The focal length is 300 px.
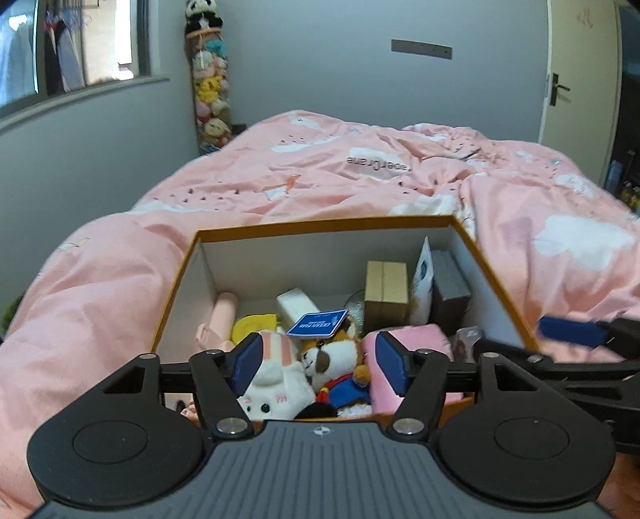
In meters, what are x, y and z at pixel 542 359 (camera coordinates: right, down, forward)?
(0.103, 0.045, 0.105)

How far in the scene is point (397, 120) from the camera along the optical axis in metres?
1.928

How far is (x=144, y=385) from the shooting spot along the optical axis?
0.071 meters

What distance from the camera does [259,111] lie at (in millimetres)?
2045

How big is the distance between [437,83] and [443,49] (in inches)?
10.58

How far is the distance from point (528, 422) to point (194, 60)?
7.866ft

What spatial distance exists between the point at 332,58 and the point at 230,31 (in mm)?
805

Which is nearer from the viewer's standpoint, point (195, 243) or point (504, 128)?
point (195, 243)

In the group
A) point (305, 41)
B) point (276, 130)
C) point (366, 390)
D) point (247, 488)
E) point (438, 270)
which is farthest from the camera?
point (305, 41)

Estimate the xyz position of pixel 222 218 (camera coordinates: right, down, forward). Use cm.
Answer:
(-15.5, -6.7, 46.0)

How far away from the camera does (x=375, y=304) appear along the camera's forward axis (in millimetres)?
292

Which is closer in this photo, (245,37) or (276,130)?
(276,130)

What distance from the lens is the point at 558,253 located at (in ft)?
0.913

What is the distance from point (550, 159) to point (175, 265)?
1469 mm

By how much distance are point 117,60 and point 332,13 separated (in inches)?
74.10

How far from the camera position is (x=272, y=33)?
5.501 feet

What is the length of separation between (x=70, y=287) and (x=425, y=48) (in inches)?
88.09

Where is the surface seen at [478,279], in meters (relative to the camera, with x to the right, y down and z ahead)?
(0.161, 0.019, 0.275)

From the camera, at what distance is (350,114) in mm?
1972

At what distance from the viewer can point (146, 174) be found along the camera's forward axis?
5.221 feet

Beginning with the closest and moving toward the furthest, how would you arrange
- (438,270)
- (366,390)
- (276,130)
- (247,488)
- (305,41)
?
(247,488) → (366,390) → (438,270) → (276,130) → (305,41)

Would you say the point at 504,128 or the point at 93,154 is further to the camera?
the point at 504,128

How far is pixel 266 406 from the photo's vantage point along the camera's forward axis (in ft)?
0.690
